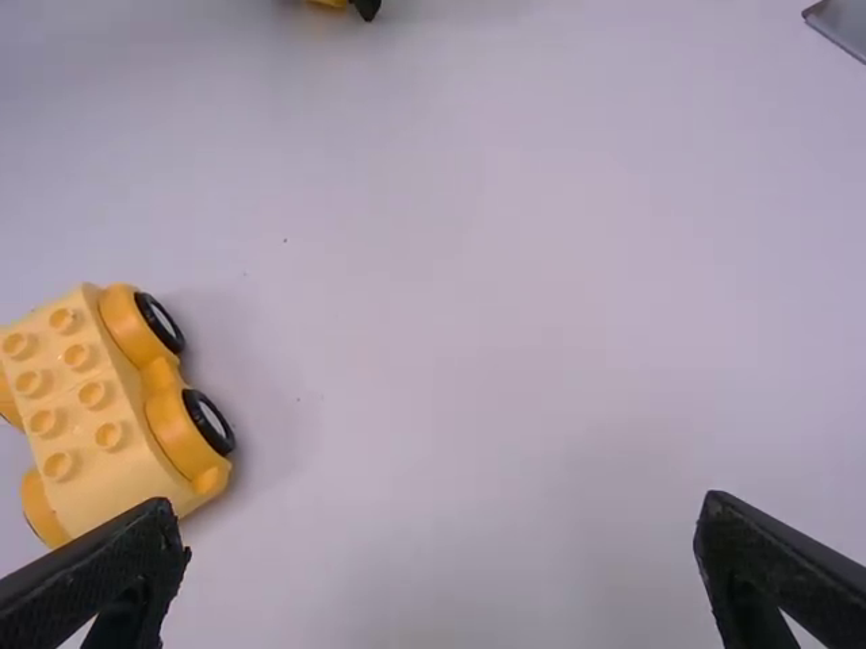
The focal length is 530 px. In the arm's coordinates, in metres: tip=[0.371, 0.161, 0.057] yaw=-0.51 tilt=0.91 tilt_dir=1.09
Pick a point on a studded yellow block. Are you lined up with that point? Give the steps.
Studded yellow block: at (91, 386)
Spot straight below the gripper: (450, 556)
Error right in the image ≈ -0.113 m
Error up in the image ≈ 0.048 m
Image right, in the arm's axes = (cos(yaw), sin(yaw)) = (cos(-0.51), sin(-0.51)) = (0.873, -0.488)
Image up, in the arm's axes = (-sin(yaw), cos(yaw)) = (0.488, 0.873)
Move = error right · image right + error up · image up = -0.113 · (0.873, -0.488) + 0.048 · (0.488, 0.873) = (-0.075, 0.097) m
Target = tip + move = (0.371, 0.161) + (-0.075, 0.097) = (0.296, 0.258) m
Distance to move = √((-0.075)² + 0.097²) = 0.123 m
Lined up (within 0.02 m)? 0.123 ≥ 0.02, so no
